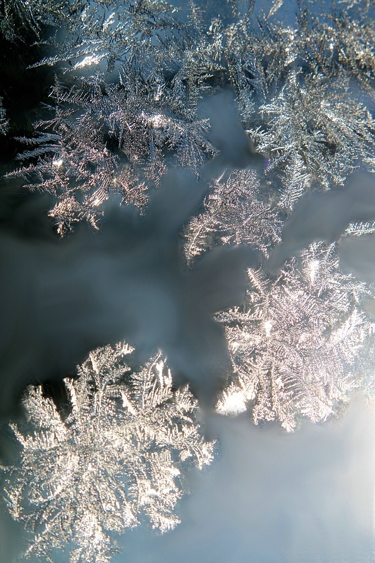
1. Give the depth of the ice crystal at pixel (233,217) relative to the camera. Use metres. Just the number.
0.10
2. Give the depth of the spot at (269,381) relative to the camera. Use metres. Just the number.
0.10
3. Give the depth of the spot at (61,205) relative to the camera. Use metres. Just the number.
0.10
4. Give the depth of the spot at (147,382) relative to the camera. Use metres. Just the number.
0.10
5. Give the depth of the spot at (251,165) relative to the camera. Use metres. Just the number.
0.10
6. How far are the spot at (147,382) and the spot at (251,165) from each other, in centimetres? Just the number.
5
